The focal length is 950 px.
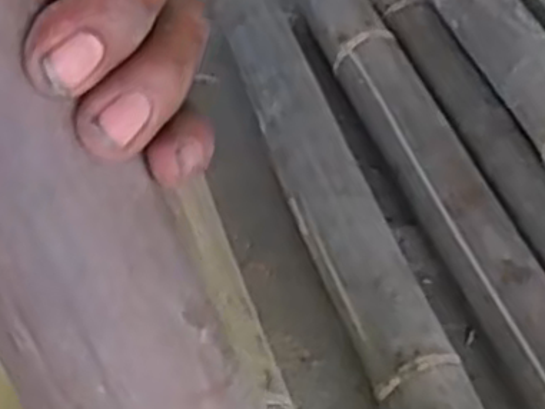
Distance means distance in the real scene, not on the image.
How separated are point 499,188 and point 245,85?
25.5 centimetres

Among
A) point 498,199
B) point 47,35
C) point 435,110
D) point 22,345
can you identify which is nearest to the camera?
point 47,35

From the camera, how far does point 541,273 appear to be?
2.559ft

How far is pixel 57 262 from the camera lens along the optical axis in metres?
0.22

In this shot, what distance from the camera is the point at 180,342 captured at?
24.3 cm

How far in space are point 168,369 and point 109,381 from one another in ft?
0.05

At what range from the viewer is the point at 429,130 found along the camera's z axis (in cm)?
88.3

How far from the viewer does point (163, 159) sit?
231mm

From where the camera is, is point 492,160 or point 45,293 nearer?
point 45,293

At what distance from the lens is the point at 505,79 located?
2.976 feet

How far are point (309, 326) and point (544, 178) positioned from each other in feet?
0.80

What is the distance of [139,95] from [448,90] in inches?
30.30

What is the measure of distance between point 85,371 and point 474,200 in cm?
62.8

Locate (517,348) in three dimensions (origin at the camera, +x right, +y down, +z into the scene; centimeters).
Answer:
(18.6, 11.1, 74.3)

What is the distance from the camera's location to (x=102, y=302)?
0.23 metres

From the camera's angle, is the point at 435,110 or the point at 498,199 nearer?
the point at 498,199

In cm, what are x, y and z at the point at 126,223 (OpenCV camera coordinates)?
(-3.6, 0.5, 22.9)

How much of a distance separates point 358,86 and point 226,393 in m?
0.70

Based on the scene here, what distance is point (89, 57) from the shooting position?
0.21m

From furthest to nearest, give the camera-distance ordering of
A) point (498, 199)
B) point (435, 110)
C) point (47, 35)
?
point (435, 110), point (498, 199), point (47, 35)

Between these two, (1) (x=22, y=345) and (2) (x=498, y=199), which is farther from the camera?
(2) (x=498, y=199)

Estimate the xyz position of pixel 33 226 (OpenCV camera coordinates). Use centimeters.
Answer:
(-5.6, 0.5, 21.6)

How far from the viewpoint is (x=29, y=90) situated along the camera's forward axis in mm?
209
